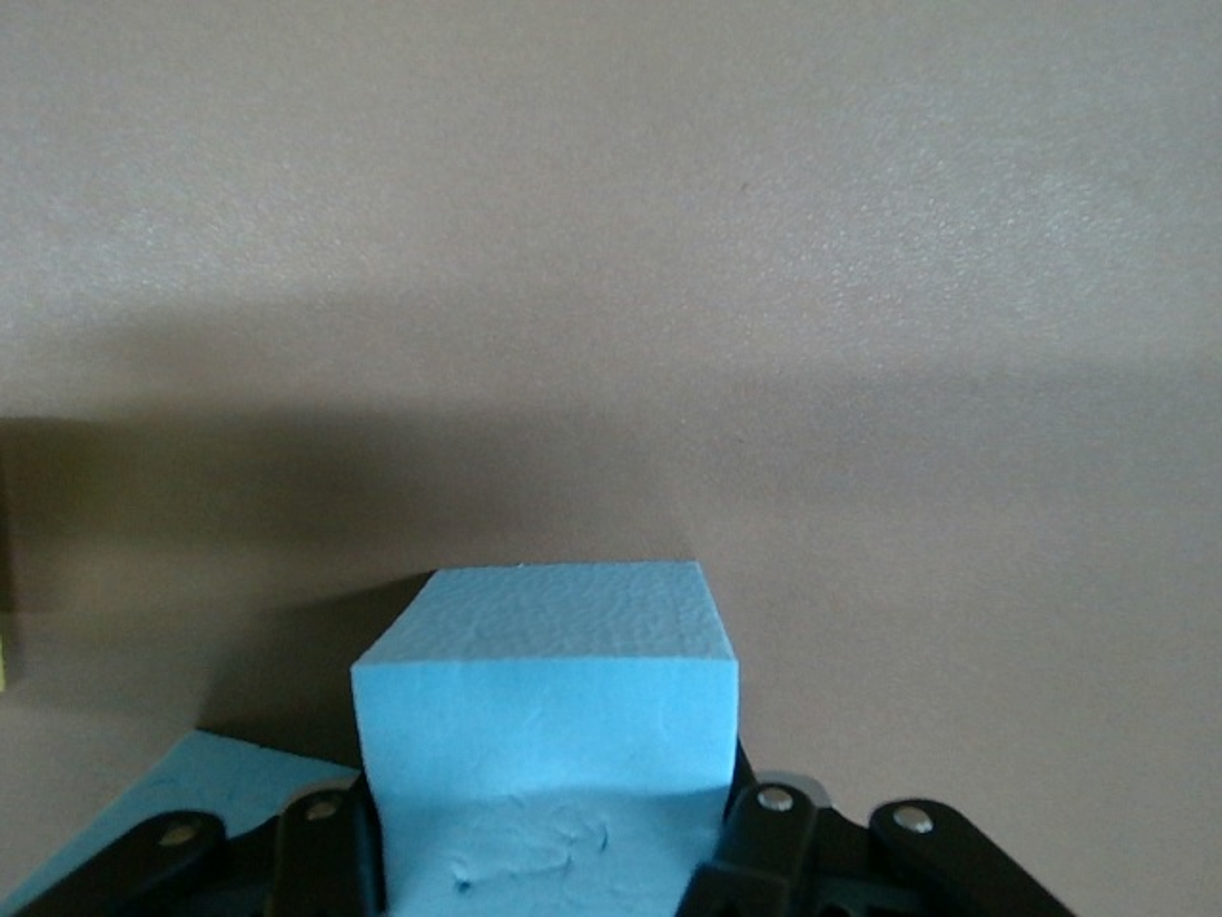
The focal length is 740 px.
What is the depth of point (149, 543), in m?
0.166
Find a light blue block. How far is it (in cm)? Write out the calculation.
Position in the image: (548, 707)
Edge pixels: (361, 739), (736, 739)
Size in pixels = 736 - 361 = 375 px
True size ≈ 5.5 cm
Distance = focal length × true size / size in pixels = 740 × 5.5 / 375 = 10.9 cm
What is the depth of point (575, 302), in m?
0.159
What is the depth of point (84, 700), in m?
0.172
